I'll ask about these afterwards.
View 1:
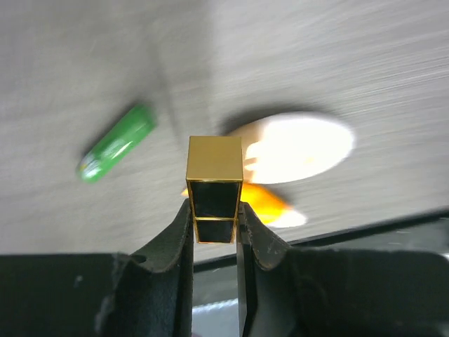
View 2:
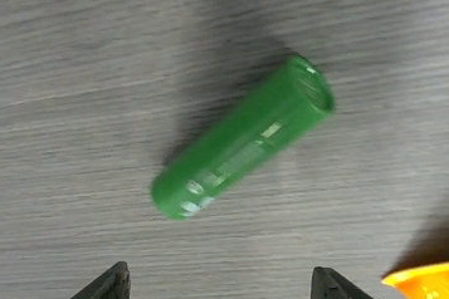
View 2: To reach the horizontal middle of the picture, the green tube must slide left.
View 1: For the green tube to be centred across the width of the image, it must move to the right.
